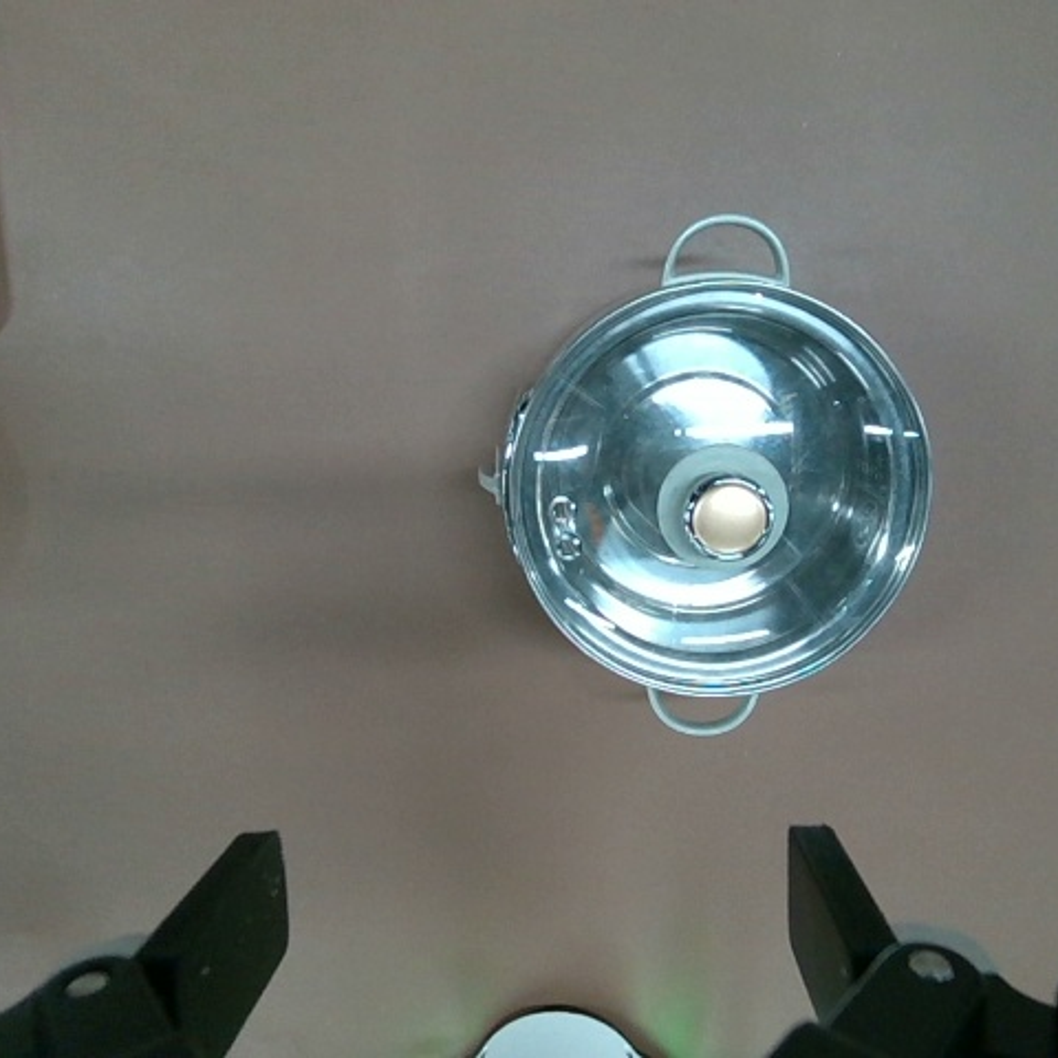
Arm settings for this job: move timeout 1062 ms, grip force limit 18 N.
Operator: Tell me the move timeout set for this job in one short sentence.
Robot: The move timeout is 1062 ms.
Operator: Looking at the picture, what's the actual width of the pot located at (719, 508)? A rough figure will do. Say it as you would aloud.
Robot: two hundred forty-two millimetres
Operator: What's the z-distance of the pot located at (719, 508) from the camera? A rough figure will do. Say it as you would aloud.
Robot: four hundred thirty-eight millimetres
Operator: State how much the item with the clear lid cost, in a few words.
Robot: Can't tell from the photo.
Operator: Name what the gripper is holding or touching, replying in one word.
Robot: Nothing
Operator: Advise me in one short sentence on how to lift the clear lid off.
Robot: Grip the round knob at its centre and lift straight up slowly.
